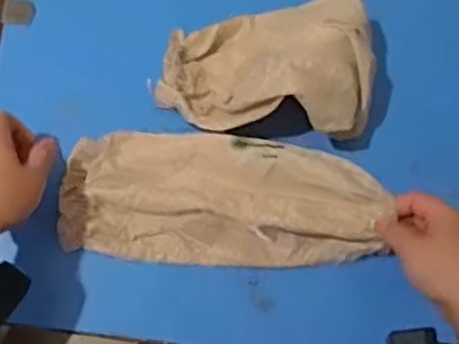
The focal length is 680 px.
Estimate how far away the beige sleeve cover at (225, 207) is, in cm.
59.5
